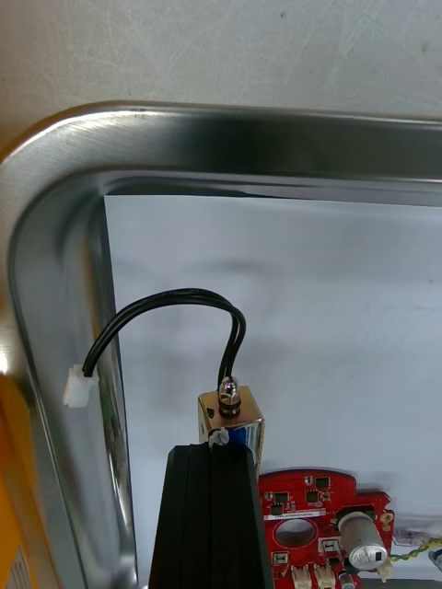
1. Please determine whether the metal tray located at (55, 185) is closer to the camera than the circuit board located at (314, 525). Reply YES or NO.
YES.
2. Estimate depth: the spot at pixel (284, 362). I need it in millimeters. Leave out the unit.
129
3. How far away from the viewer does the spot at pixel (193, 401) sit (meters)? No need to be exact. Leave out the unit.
0.14
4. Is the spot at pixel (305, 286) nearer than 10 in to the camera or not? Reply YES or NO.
YES.
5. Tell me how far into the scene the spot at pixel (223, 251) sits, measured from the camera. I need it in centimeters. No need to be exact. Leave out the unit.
11
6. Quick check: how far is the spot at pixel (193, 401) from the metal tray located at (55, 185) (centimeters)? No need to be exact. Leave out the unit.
9
